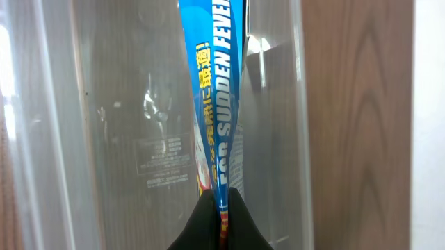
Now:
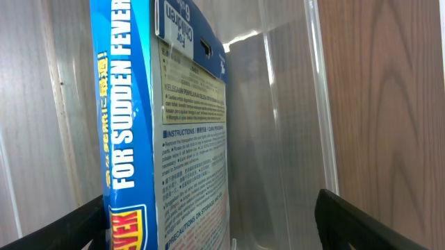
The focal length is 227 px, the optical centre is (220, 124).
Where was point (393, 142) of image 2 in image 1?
[366, 157]
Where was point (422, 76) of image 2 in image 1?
[394, 101]
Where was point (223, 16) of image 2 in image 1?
hidden
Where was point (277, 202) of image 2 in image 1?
[264, 204]
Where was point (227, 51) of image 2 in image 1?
hidden
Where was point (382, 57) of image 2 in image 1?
[362, 83]
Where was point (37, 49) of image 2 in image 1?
[68, 62]
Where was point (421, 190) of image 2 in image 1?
[385, 200]
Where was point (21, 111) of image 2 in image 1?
[51, 115]
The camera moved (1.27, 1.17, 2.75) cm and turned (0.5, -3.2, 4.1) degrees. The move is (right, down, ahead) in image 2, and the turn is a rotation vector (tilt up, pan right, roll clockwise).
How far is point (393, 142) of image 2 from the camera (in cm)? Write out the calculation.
Match in image 1: (366, 157)
Lens distortion: small
With the camera's turn undone = (366, 157) rotated by (-0.5, 3.2, -4.1) degrees = (387, 149)
Disparity in y = 149 - 142 = 7 px, too small to triangulate
Depth by eye: about 26.1 cm
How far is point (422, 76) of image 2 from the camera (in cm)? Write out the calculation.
Match in image 1: (394, 101)
Lens distortion: small
With the camera's turn undone = (394, 101) rotated by (-0.5, 3.2, -4.1) degrees = (413, 89)
Disparity in y = 89 - 76 = 13 px
Pixels from centre = 89 - 124 = -35 px
Depth = (focal length * move down - pixels from centre * move ahead) / disparity = (227 * 1.17 - (-35) * 2.75) / 13 = (265.59 - (-96.25)) / 13 = 361.84 / 13 = 27.8 cm
